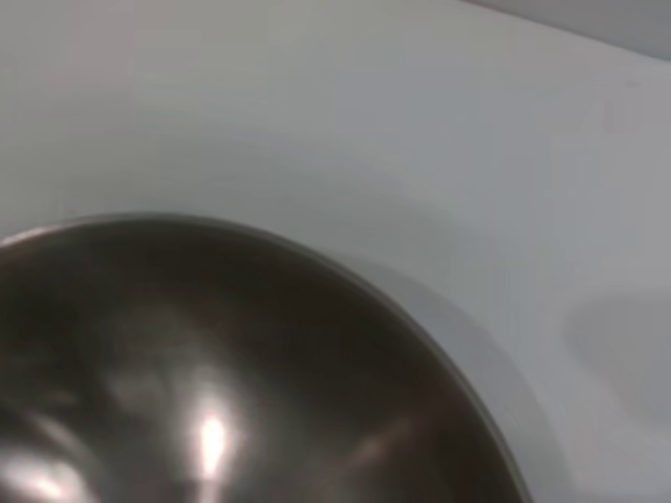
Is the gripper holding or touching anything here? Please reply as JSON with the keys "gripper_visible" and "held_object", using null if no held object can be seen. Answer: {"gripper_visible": false, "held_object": null}
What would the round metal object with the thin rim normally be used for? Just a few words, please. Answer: Holding or mixing food
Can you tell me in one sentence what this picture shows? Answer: A shiny, dark-looking metal bowl or similar round vessel sits on a plain white surface, with soft shadows around it and bright reflections inside.
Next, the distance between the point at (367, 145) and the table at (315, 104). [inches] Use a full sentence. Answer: Measured in 3D, the distance from the point at (367, 145) to the table at (315, 104) is 1.3 inches.
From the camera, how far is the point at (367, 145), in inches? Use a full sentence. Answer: From the viewpoint of this photo, the point at (367, 145) is 12.0 inches away.
